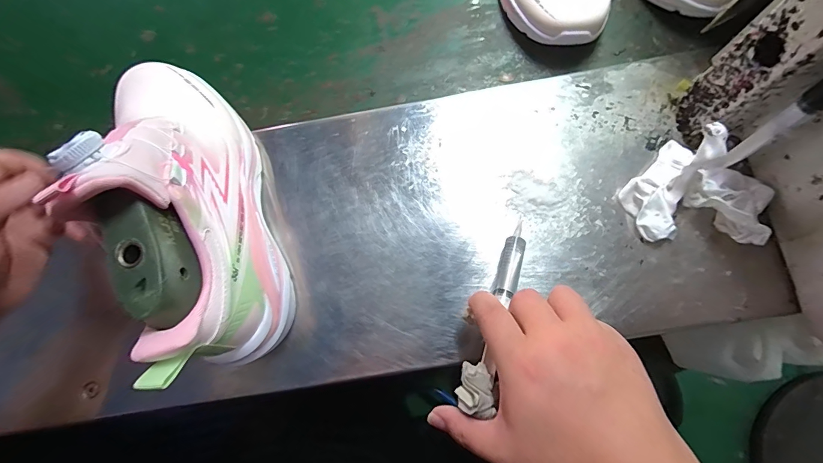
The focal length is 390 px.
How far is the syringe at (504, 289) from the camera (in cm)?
28.3
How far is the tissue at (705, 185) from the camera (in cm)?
29.5
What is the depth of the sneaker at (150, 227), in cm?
28.4
